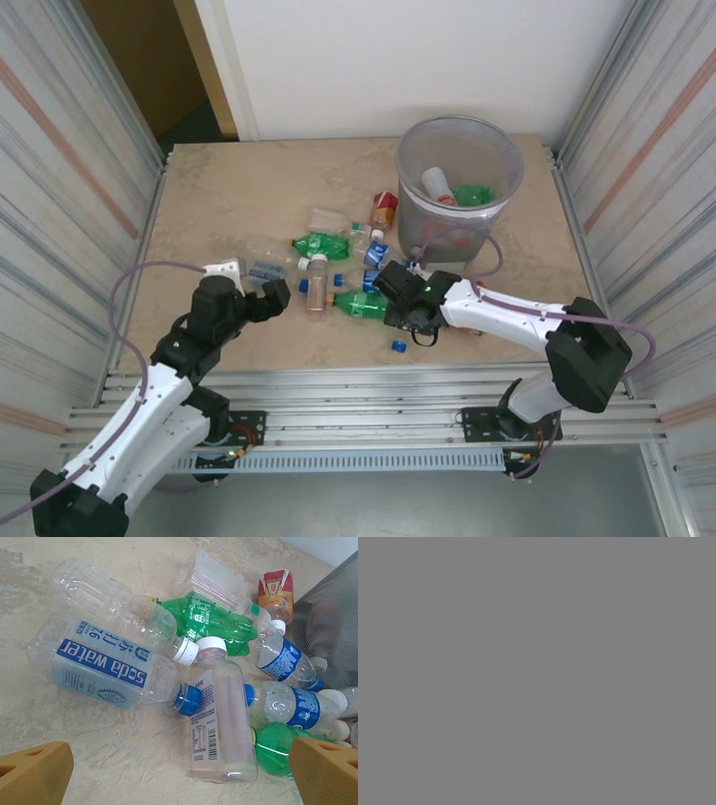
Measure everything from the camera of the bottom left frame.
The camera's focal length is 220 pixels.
**Question:** How far forward along the approach axis does the pink-tinted bottle at pixel [221, 715] sit relative to the gripper's fingertips? Answer in a sentence.
**Answer:** For the fingertips to be even with the pink-tinted bottle at pixel [221, 715], the arm must advance 9.8 cm.

**Question:** Could you tell me how far to the left or right the pink-tinted bottle at pixel [221, 715] is from the fingers? Answer in a sentence.
**Answer:** Lining my fingers up with the pink-tinted bottle at pixel [221, 715] takes a sideways move of 4.1 cm to the right.

